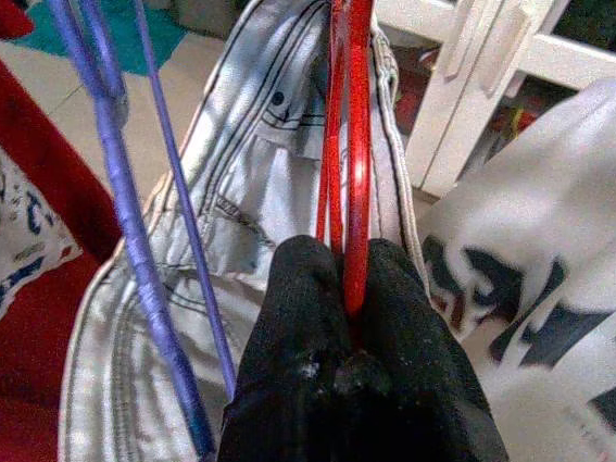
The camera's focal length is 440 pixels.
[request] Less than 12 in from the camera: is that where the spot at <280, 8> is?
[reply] Yes.
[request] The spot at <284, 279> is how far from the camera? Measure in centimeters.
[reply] That's 7.5 cm.
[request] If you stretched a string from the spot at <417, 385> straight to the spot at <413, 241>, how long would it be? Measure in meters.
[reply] 0.061 m or so.
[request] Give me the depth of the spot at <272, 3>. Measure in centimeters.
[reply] Maybe 17.4 cm.
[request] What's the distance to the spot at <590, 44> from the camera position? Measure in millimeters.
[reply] Approximately 640 mm.
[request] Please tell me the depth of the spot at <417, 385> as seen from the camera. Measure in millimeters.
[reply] Looks like 60 mm.
